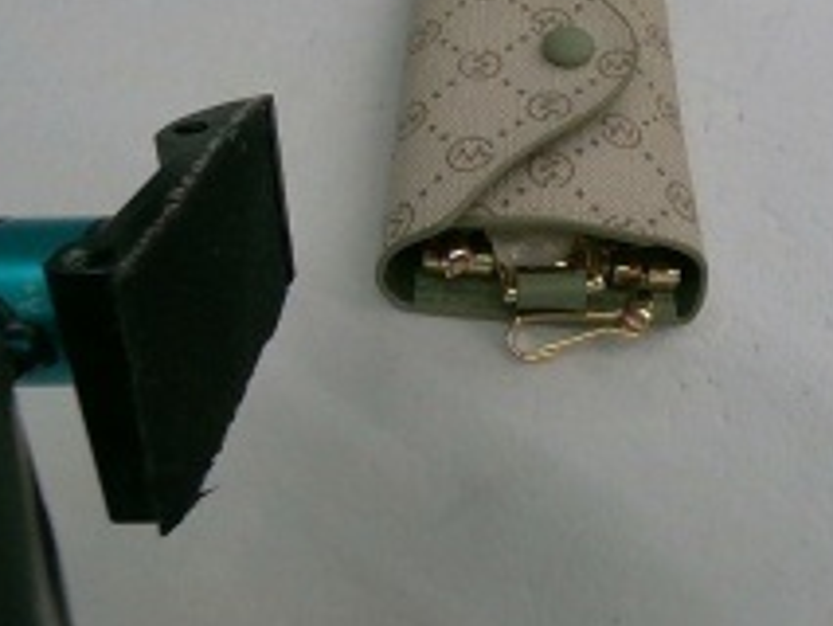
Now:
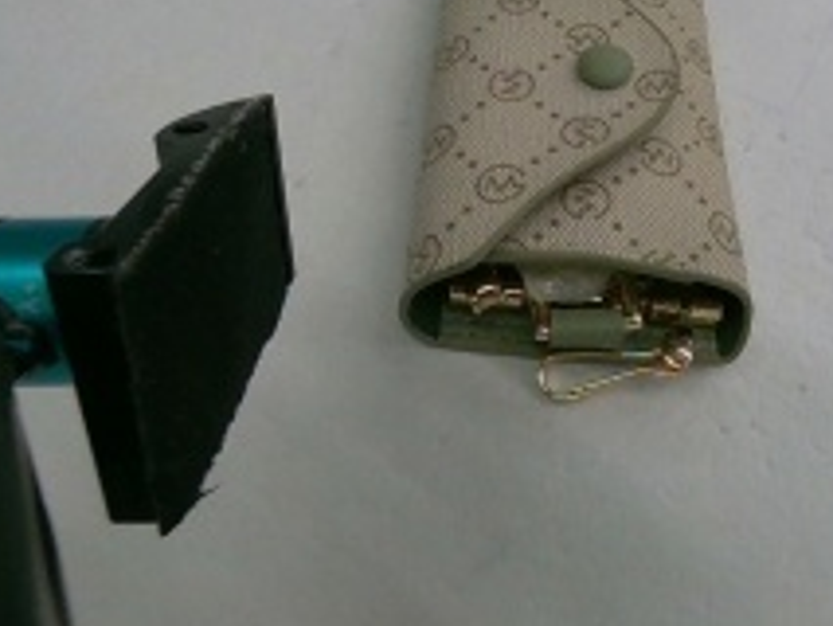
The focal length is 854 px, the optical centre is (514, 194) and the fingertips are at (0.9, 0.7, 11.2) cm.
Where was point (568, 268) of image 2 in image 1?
[534, 233]
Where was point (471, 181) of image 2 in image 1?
[442, 153]
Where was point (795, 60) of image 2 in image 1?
[753, 46]
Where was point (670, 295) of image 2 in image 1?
[631, 260]
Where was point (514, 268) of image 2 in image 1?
[483, 233]
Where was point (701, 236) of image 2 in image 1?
[659, 203]
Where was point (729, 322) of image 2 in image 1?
[687, 285]
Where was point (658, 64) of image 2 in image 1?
[619, 44]
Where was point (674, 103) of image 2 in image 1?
[634, 81]
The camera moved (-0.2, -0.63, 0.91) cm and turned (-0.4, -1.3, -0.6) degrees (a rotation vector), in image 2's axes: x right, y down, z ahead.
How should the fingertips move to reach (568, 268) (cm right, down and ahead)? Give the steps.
Same point in image 1: (534, 233)
Lens distortion: small
Without the rotation = (534, 233) rotated by (0.4, 1.3, 0.6) degrees = (553, 227)
Disparity in y = 227 - 268 = -41 px
Pixels from centre = 227 - 194 = 33 px
Depth = (focal length * move down - pixels from centre * move ahead) / disparity = (854 * (-0.63) - 33 * 0.91) / (-41) = (-538.02 - 30.03) / (-41) = -568.05 / (-41) = 13.9 cm
Right of the camera = (x - centre x) * depth / focal length = (568 - 514) * 13.9 / 854 = 0.9 cm
Down from the camera = (y - centre y) * depth / focal length = (268 - 194) * 13.9 / 854 = 1.2 cm
From the fingertips = (right, down, depth) - fingertips = (0.9, 1.2, 13.9) - (0.9, 0.7, 11.2) = (0.0, 0.5, 2.7) cm
Is that point where the fingertips would close? no
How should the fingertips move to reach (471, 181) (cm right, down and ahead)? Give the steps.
Same point in image 1: (442, 153)
Lens distortion: small
Without the rotation = (442, 153) rotated by (0.4, 1.3, 0.6) degrees = (462, 146)
Disparity in y = 146 - 181 = -35 px
Pixels from centre = 146 - 194 = -48 px
Depth = (focal length * move down - pixels from centre * move ahead) / disparity = (854 * (-0.63) - (-48) * 0.91) / (-35) = (-538.02 - (-43.68)) / (-35) = -494.34 / (-35) = 14.1 cm
Right of the camera = (x - centre x) * depth / focal length = (471 - 514) * 14.1 / 854 = -0.7 cm
Down from the camera = (y - centre y) * depth / focal length = (181 - 194) * 14.1 / 854 = -0.2 cm
From the fingertips = (right, down, depth) - fingertips = (-0.7, -0.2, 14.1) - (0.9, 0.7, 11.2) = (-1.6, -0.9, 2.9) cm
Is that point where the fingertips would close? no
